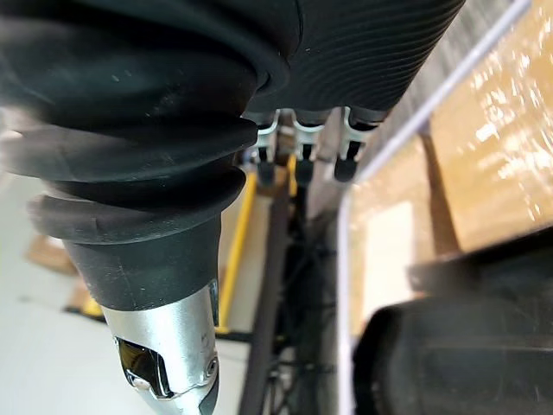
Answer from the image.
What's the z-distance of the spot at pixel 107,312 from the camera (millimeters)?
77 millimeters

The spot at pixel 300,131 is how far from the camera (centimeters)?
17.1 centimeters

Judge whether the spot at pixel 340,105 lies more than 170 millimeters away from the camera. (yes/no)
no

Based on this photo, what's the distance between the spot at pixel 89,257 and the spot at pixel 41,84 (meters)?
0.040 meters

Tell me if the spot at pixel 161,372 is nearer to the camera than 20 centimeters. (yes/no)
yes

